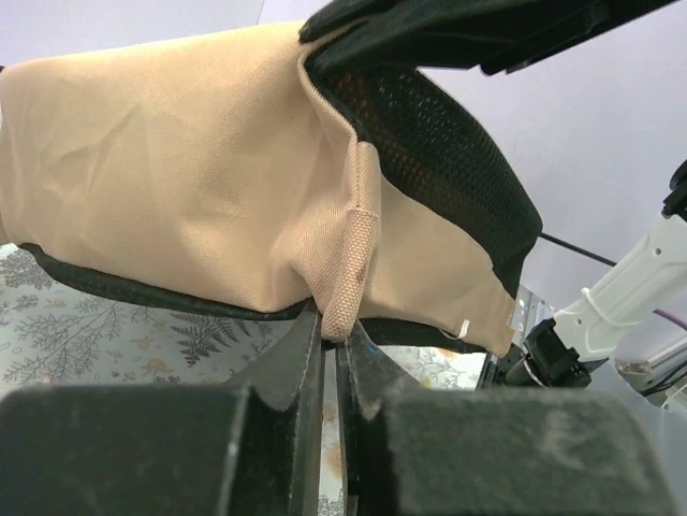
Input: what depth is the spot at (273,208) at
Tell me briefly.
Output: The spot at (273,208) sits about 176 mm away.
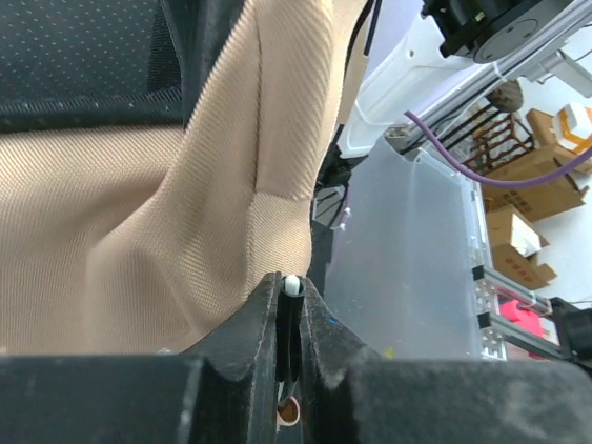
Input: what depth is the spot at (356,350) at
Tell me briefly.
Output: The spot at (356,350) sits about 80 mm away.
